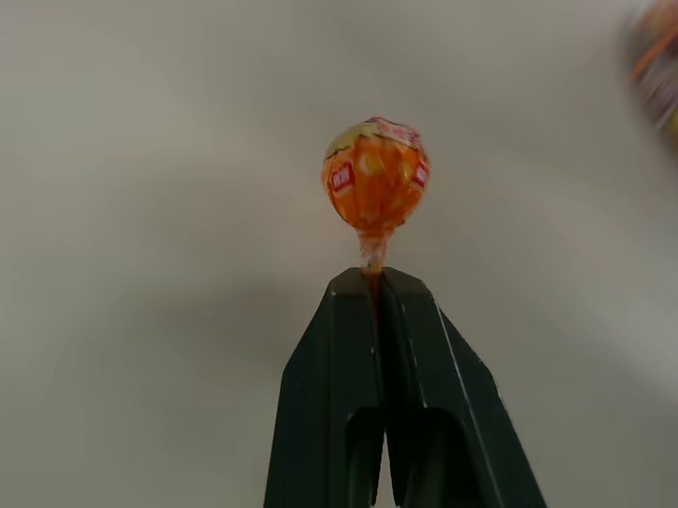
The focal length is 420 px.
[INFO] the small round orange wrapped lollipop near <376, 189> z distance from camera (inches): 3.5
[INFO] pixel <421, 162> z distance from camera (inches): 3.7
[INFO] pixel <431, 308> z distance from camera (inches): 2.9
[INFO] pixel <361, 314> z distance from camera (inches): 2.8
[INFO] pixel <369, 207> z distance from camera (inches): 3.6
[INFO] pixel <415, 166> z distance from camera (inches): 3.6
